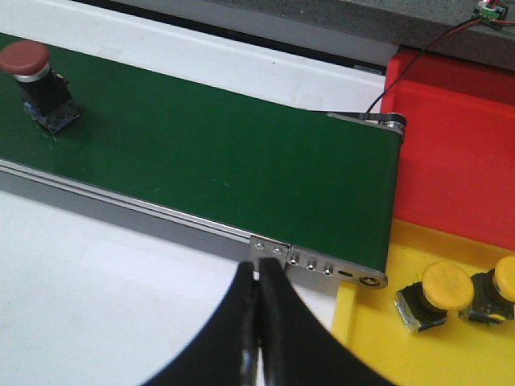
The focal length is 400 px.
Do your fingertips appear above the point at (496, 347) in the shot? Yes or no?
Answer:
Yes
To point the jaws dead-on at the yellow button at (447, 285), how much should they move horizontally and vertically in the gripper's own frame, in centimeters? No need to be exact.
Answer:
14 cm to the right, 11 cm down
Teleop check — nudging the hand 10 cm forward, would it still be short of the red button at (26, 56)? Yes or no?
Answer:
Yes
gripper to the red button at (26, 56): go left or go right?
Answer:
Left
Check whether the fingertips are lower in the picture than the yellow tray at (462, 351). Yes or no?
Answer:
No
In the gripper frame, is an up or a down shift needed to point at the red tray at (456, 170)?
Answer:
Down
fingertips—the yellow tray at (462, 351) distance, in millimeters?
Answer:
Roughly 313 mm
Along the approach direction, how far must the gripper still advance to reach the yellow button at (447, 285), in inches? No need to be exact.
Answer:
Roughly 6 in
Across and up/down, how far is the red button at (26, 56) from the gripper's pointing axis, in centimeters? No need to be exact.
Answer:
18 cm to the left, 5 cm up
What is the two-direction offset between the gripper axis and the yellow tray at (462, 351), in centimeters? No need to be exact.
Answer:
18 cm to the right, 19 cm down
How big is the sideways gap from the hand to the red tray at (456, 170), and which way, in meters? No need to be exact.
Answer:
0.22 m to the right
